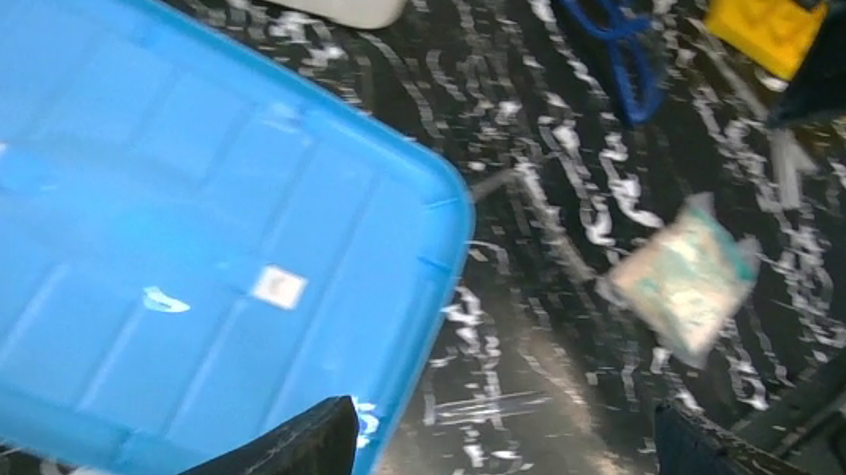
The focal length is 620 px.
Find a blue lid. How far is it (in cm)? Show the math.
Position in the image: (230, 254)
Opposite edges: (112, 471), (248, 51)
Apparent size = √((248 − 112)² + (471 − 51)²) = 441 px
True size ≈ 24.5 cm
Depth = focal length × true size ÷ apparent size = 620 × 24.5 ÷ 441 = 34.4 cm
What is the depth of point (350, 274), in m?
0.364
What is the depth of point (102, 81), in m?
0.334
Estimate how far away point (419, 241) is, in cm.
38.7
